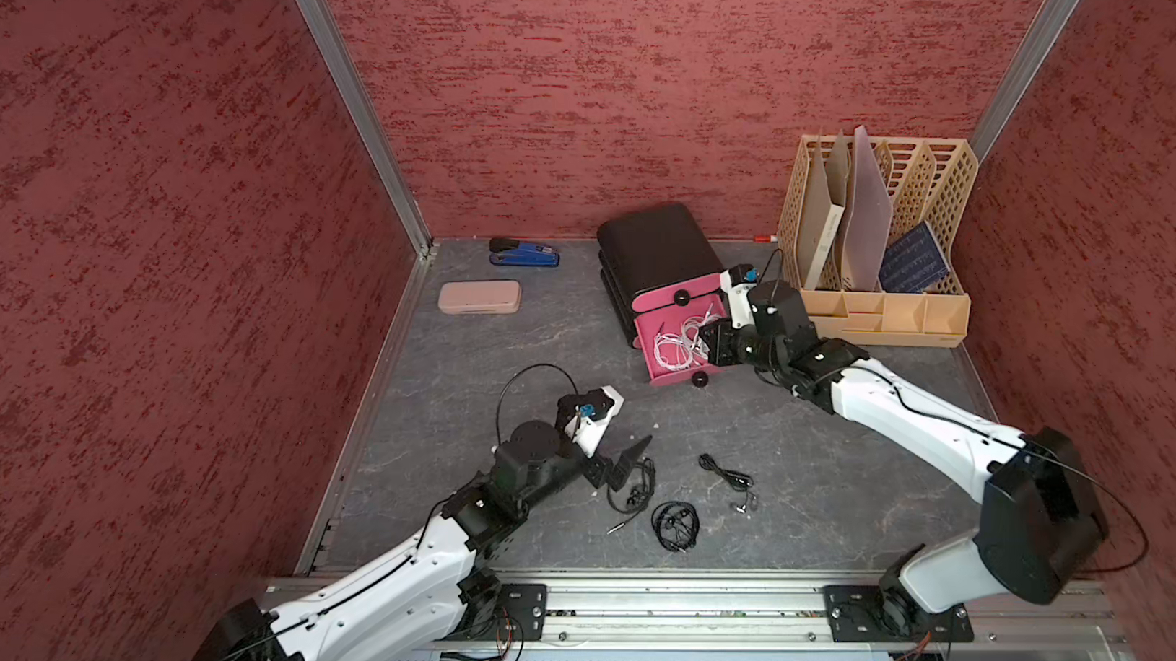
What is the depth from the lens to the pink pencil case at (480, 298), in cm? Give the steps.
Real span ≈ 17.9 cm
Edge pixels: (437, 298), (522, 298)
Span in pixels = 522 − 437 = 85 px
Focal length ≈ 520 px
Distance = focal length × real span / span in pixels = 520 × 17.9 / 85 = 109.5 cm
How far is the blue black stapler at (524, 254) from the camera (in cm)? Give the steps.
Real span ≈ 16.1 cm
Edge pixels: (489, 251), (560, 256)
Span in pixels = √((560 − 489)² + (256 − 251)²) = 71 px
Distance = focal length × real span / span in pixels = 520 × 16.1 / 71 = 117.9 cm
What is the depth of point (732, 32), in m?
0.89
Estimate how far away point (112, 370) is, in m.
0.55
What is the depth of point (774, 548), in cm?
81.5
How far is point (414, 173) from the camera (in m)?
1.12
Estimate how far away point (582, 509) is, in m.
0.86
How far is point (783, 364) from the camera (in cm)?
64.6
